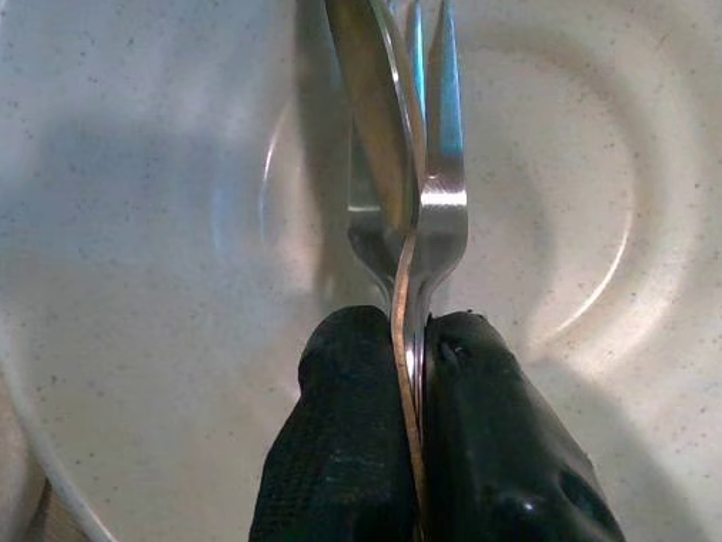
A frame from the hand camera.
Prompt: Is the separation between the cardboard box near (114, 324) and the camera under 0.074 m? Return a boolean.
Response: This image doesn't seem to have a cardboard box in it.

Prompt: Do you have the spoon in sight? Return a boolean.
Response: True

Prompt: At what distance from the camera does the fork near (437, 109) appear?
Response: 0.111 m.

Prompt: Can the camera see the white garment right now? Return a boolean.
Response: False

